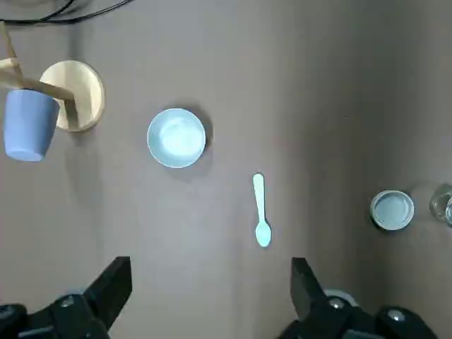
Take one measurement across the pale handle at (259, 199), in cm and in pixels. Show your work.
Actual span ≈ 10.4 cm
Edges: (257, 173), (261, 220)
Apparent span = √((261 - 257)² + (220 - 173)²) = 47 px
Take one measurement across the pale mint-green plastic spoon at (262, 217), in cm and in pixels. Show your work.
Actual span ≈ 16.3 cm
Edges: (260, 173), (264, 246)
Apparent span = √((264 - 260)² + (246 - 173)²) = 73 px
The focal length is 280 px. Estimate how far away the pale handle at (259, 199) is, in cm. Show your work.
Depth = focal length · actual span / apparent span = 280 · 10.4 / 47 = 62.0 cm
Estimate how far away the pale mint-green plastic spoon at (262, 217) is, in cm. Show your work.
Depth = focal length · actual span / apparent span = 280 · 16.3 / 73 = 62.5 cm
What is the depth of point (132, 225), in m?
0.626
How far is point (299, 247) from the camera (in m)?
0.605
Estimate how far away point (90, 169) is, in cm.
61.9
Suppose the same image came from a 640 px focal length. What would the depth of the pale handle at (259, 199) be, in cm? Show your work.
Depth = focal length · actual span / apparent span = 640 · 10.4 / 47 = 141.6 cm
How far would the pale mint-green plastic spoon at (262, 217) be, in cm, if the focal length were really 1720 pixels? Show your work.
Depth = focal length · actual span / apparent span = 1720 · 16.3 / 73 = 384.1 cm
